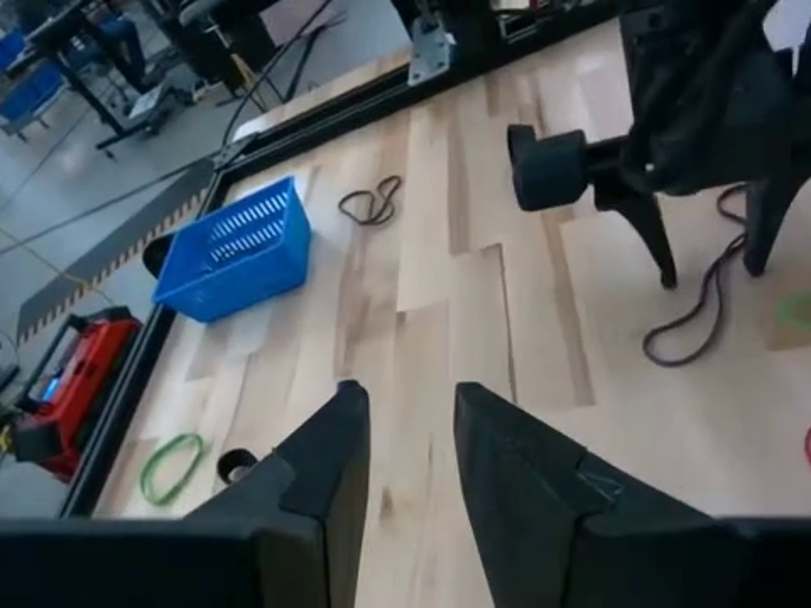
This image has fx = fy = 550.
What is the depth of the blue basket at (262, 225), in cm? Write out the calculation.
Actual size ~ 16.0 cm
Opposite edges: (156, 287), (308, 226)
Size in the image = sqrt((308 - 156)**2 + (287 - 226)**2) = 164 px
Distance from the camera = focal length * actual size / size in the image = 550 * 16.0 / 164 = 53.7 cm
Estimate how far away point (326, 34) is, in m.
3.544
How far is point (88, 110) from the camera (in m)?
5.329
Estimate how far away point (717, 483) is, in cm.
25.1
